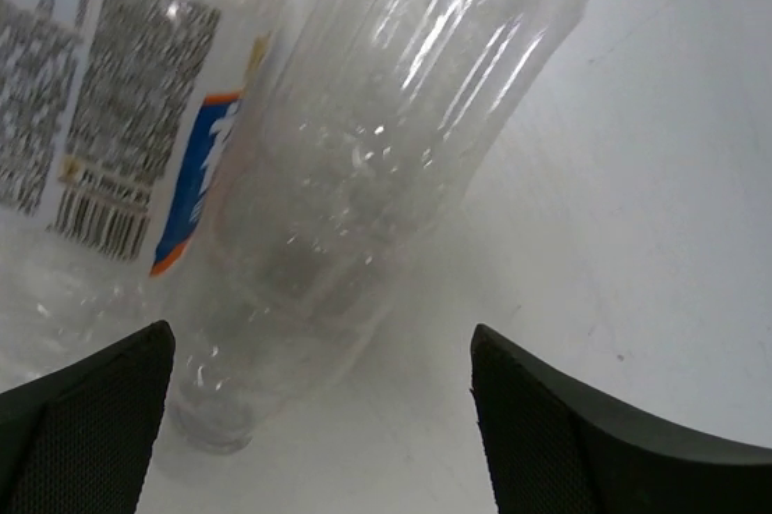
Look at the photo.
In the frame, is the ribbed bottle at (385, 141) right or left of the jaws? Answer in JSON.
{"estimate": "right"}
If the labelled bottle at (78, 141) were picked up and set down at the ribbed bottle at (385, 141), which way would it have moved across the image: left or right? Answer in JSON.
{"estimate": "right"}
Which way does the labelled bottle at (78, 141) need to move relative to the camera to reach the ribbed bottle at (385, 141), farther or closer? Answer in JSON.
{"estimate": "farther"}
